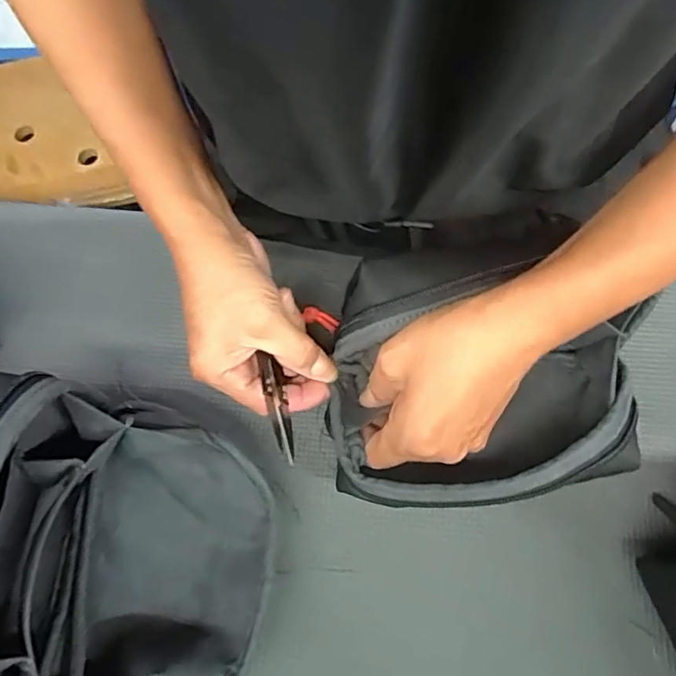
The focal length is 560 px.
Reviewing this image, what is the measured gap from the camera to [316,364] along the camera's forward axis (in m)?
0.309

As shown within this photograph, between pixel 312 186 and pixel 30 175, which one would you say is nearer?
pixel 312 186

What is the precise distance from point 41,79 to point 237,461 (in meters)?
0.698

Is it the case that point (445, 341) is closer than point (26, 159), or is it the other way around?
point (445, 341)

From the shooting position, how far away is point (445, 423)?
0.832 ft

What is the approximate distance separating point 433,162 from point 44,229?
1.096 feet

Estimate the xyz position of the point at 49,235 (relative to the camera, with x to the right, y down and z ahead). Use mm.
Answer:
(-220, -78, 436)

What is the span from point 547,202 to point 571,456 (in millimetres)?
144

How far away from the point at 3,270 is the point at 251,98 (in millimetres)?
278

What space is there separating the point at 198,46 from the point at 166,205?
0.099 m

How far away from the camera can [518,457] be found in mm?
316

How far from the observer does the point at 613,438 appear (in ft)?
0.877

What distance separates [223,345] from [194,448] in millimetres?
54

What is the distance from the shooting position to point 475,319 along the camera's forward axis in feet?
0.808

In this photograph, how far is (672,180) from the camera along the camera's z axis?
0.724 ft

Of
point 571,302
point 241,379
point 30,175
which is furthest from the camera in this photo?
point 30,175

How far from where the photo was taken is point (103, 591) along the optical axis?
300 millimetres

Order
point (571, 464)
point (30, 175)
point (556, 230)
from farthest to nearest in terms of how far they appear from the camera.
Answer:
1. point (30, 175)
2. point (556, 230)
3. point (571, 464)

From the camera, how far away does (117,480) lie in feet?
1.033

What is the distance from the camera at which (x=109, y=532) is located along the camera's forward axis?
31.0cm

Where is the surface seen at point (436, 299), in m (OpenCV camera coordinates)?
(0.048, -0.018, 0.270)

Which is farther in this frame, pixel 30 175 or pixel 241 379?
pixel 30 175

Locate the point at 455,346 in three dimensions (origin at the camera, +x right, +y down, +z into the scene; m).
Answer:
(0.053, 0.004, 0.247)
